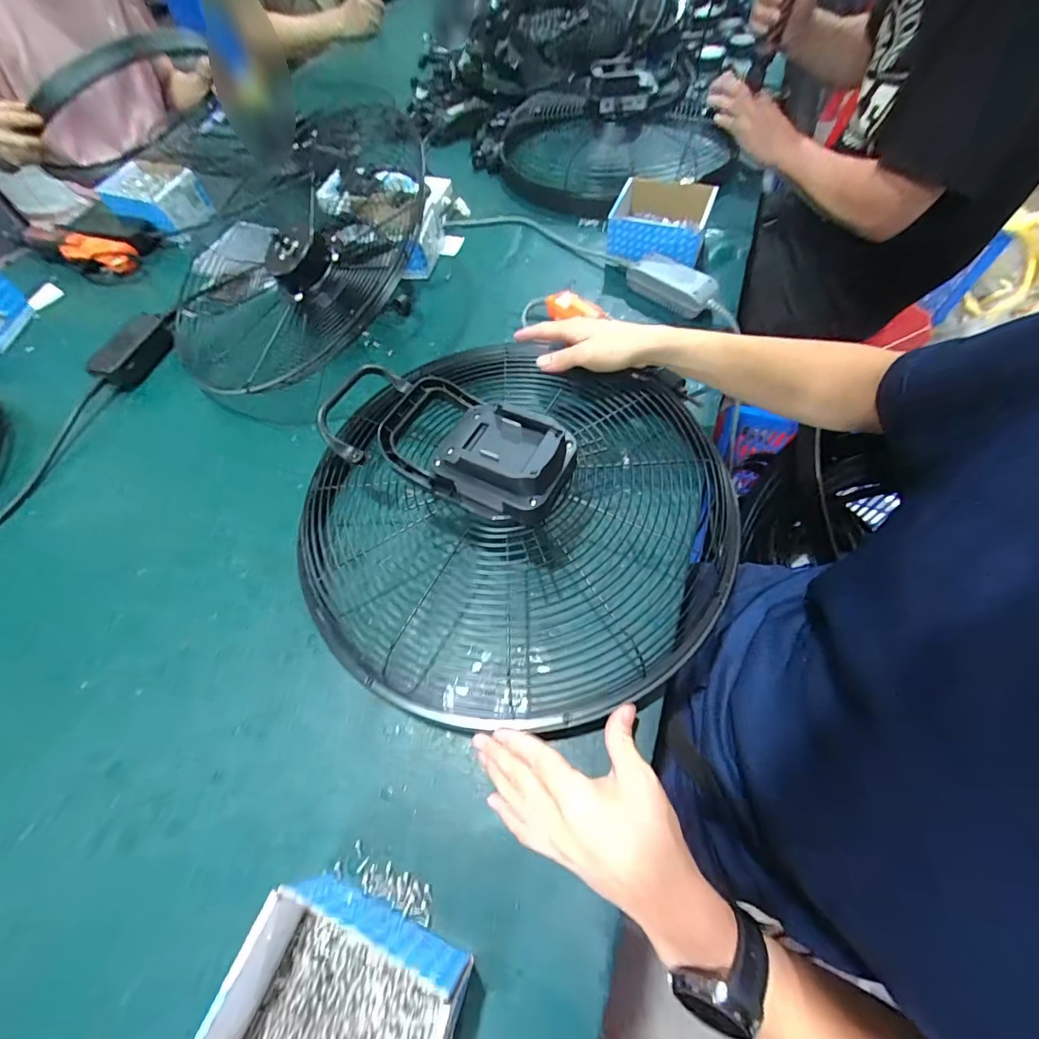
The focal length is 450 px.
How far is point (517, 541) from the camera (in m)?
0.354
